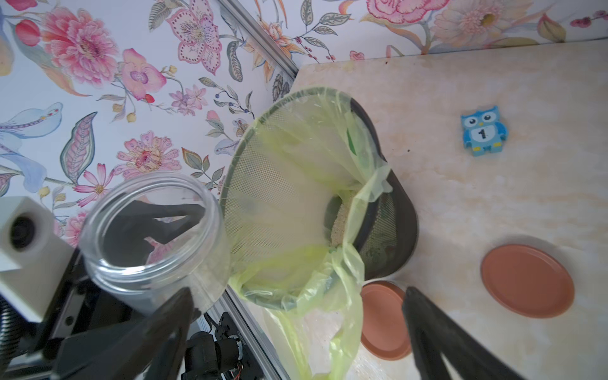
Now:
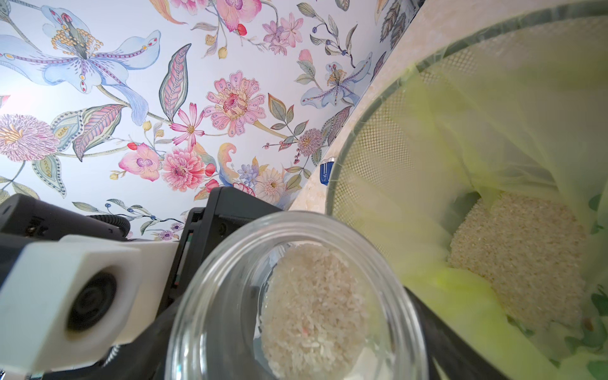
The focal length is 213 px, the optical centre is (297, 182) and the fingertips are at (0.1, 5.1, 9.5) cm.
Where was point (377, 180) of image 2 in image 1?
[258, 194]
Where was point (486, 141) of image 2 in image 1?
[317, 158]
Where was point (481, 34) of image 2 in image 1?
[281, 102]
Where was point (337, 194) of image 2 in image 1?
[226, 208]
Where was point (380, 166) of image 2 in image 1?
[259, 185]
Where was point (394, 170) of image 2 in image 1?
[270, 186]
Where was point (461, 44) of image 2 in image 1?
[275, 107]
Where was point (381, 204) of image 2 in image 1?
[264, 211]
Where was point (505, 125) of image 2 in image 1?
[318, 148]
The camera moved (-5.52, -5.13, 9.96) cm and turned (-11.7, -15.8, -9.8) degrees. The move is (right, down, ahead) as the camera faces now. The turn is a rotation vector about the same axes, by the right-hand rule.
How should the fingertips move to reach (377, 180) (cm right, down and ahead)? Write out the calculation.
Match in image 1: (258, 194)
Lens distortion: small
Corrected for the turn = (258, 194) rotated by (11.7, 15.8, 9.8) degrees = (319, 149)
Shift in x = 319 - 377 = -58 px
Pixels from centre = 319 - 297 = 22 px
Depth = (focal length × move right - pixels from centre × move ahead) / shift = (213 × (-5.52) - 22 × 9.96) / (-58) = (-1175.76 - 219.12) / (-58) = -1394.88 / (-58) = 24.0 cm
Right of the camera ≈ 9.2 cm
Down from the camera ≈ -0.2 cm
Offset = (right, down, depth) - fingertips = (9.2, -0.2, 24.0) - (0.1, 5.1, 9.5) = (9.1, -5.3, 14.5) cm
Between the fingers? no
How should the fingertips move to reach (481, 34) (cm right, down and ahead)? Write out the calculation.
Match in image 1: (281, 102)
Lens distortion: small
Corrected for the turn = (281, 102) rotated by (11.7, 15.8, 9.8) degrees = (362, 48)
Shift in x = 362 - 481 = -119 px
Pixels from centre = 362 - 297 = 65 px
Depth = (focal length × move right - pixels from centre × move ahead) / shift = (213 × (-5.52) - 65 × 9.96) / (-119) = (-1175.76 - 647.4) / (-119) = -1823.16 / (-119) = 15.3 cm
Right of the camera ≈ 13.3 cm
Down from the camera ≈ -9.9 cm
Offset = (right, down, depth) - fingertips = (13.3, -9.9, 15.3) - (0.1, 5.1, 9.5) = (13.2, -15.0, 5.8) cm
Between the fingers? no
